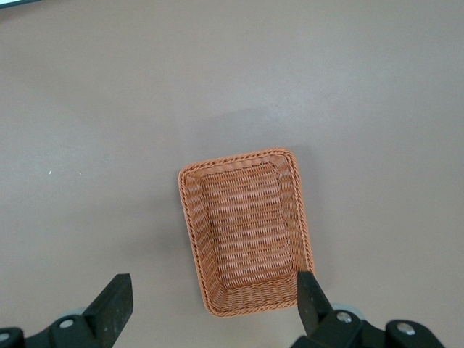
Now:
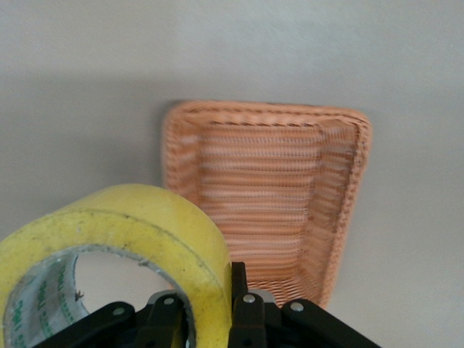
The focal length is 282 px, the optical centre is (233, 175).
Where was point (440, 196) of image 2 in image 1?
[381, 192]
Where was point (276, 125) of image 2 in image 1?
[245, 167]
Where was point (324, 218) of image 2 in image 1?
[294, 223]
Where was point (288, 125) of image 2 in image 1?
[252, 166]
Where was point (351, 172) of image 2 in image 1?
[294, 185]
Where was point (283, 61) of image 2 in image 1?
[239, 132]
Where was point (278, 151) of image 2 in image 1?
[251, 183]
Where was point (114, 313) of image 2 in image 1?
on the gripper
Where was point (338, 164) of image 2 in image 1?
[288, 183]
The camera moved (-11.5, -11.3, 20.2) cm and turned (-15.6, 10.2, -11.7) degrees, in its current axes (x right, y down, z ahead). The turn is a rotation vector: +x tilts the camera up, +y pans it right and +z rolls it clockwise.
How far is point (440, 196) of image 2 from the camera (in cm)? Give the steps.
Match in image 1: (381, 192)
Lens distortion: small
Without the rotation = (381, 192) rotated by (15.6, -10.2, 11.7) degrees = (324, 139)
Disparity in x = 324 − 440 = -116 px
Pixels from centre = 324 − 233 = 91 px
Depth = (focal length × move right − pixels from centre × move ahead) / disparity = (282 × (-11.5) − 91 × 20.2) / (-116) = (-3243 − 1838.2) / (-116) = -5081.2 / (-116) = 43.8 cm
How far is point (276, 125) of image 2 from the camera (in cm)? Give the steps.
Match in image 1: (245, 167)
Lens distortion: small
Without the rotation = (245, 167) rotated by (15.6, -10.2, 11.7) degrees = (204, 85)
Disparity in x = 204 − 276 = -72 px
Pixels from centre = 204 − 233 = -29 px
Depth = (focal length × move right − pixels from centre × move ahead) / disparity = (282 × (-11.5) − (-29) × 20.2) / (-72) = (-3243 − (-585.8)) / (-72) = -2657.2 / (-72) = 36.9 cm
